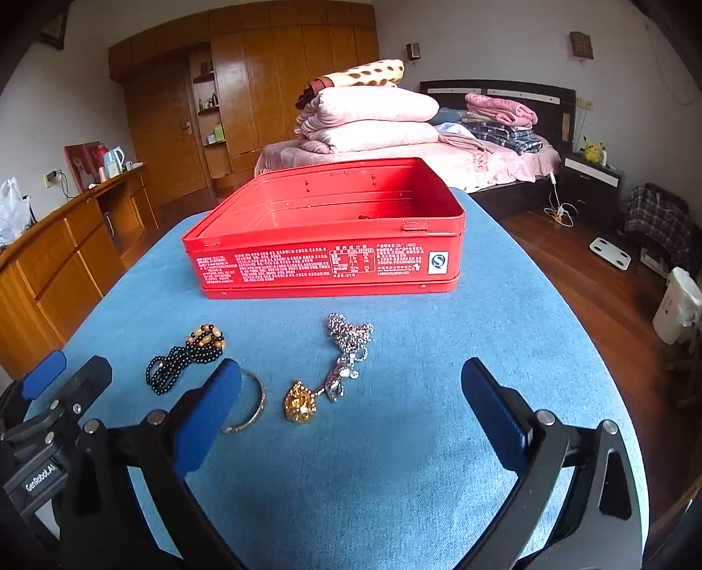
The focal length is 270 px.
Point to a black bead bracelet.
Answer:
[184,358]

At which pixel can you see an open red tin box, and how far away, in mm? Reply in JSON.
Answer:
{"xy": [325, 246], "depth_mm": 200}

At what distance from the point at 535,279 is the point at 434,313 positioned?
0.393 feet

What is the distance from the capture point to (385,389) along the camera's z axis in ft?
0.50

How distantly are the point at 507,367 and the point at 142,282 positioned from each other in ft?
1.41

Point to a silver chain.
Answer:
(349, 340)

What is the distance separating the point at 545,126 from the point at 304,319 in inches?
100.94

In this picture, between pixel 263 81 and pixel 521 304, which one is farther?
pixel 263 81

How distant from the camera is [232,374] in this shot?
0.10m

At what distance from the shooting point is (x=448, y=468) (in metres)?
0.11

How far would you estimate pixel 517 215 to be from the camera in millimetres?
1521

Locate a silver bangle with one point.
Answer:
(257, 406)

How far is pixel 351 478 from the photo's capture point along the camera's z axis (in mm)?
111

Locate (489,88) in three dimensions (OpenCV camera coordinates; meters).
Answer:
(1.336, -1.934, 1.829)

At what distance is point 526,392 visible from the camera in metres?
0.13

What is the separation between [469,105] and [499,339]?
1.91 meters

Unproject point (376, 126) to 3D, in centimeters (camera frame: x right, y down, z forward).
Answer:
(11.3, -74.1, 107.6)

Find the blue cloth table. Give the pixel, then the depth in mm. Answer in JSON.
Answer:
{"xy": [505, 329], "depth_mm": 177}

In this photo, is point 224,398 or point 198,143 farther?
point 198,143

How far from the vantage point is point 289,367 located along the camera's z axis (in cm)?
17.3

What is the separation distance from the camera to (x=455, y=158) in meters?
1.08

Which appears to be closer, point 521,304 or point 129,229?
point 521,304

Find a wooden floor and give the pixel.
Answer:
(592, 272)
